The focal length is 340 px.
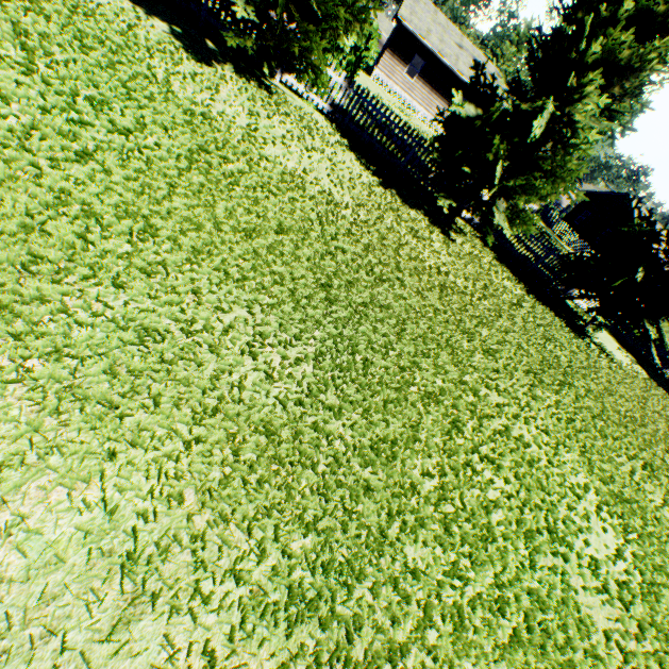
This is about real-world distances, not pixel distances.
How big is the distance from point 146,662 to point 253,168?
20.7ft

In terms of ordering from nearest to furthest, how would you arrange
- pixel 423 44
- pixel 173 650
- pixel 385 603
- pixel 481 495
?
pixel 173 650 → pixel 385 603 → pixel 481 495 → pixel 423 44

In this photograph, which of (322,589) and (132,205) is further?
(132,205)

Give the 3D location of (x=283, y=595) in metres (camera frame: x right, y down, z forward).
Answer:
(-0.35, 1.78, 2.32)

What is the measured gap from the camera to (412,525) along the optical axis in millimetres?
3234

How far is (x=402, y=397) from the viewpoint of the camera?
4329mm

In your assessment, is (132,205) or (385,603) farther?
(132,205)

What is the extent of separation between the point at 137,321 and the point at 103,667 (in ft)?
7.48

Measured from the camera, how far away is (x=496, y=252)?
43.8 feet

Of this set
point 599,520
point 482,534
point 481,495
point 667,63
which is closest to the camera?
point 482,534

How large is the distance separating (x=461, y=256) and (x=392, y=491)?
831 cm

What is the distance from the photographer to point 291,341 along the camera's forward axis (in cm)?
387

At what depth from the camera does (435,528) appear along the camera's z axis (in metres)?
3.42

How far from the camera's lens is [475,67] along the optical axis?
921cm

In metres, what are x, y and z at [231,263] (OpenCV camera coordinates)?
(-1.24, -0.86, 4.09)

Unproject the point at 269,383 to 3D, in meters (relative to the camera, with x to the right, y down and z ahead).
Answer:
(-0.64, 0.48, 3.35)

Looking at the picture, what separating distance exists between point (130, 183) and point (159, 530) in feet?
12.2

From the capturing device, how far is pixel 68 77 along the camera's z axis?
4.63 m

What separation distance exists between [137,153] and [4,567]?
460 centimetres

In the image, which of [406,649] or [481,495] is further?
[481,495]

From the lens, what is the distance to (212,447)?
262 cm

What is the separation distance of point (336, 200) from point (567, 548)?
691cm

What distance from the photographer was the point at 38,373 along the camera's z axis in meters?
2.28
